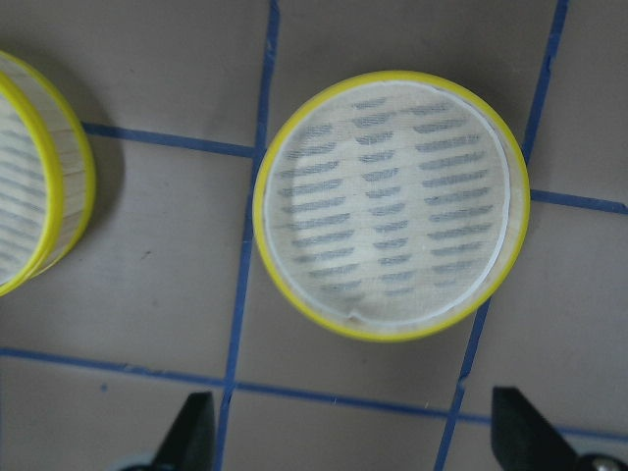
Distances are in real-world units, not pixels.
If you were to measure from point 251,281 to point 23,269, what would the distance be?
0.193 meters

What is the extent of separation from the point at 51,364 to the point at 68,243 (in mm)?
149

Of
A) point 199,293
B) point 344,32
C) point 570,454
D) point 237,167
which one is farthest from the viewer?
point 199,293

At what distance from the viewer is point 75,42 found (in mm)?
389

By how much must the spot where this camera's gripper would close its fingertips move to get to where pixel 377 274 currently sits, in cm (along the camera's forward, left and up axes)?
(25.9, -4.2, 2.1)

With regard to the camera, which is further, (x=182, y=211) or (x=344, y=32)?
(x=182, y=211)

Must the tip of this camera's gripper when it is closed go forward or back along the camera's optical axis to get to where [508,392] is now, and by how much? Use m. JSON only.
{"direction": "back", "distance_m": 0.021}

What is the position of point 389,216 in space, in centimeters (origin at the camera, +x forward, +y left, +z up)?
(40.6, -6.2, 1.4)

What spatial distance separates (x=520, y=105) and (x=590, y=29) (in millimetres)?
81

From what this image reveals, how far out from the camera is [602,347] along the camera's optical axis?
0.459 meters

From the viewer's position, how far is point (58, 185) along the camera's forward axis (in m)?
0.361

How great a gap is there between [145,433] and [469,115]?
1.502ft

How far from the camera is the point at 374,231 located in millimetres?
409

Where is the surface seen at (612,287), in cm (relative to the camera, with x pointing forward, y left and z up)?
(44.1, -28.6, -5.3)

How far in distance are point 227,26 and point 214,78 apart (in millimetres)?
44

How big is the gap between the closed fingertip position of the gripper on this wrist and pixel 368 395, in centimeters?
33.8

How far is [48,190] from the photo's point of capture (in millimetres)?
356

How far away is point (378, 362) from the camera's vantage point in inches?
18.40

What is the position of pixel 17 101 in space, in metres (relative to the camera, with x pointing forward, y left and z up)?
(0.341, 0.229, 0.099)

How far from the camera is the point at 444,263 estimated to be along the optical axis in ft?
1.355

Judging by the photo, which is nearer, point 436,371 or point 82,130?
point 82,130

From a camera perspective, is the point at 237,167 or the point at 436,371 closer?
the point at 237,167

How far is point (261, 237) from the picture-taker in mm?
392

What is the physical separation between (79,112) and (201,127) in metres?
0.109

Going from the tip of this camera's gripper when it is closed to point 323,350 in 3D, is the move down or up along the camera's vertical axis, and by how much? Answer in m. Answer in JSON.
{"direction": "down", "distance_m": 0.061}

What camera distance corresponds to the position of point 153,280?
1.461ft

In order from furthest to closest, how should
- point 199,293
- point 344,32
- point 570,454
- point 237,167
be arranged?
point 199,293, point 237,167, point 344,32, point 570,454
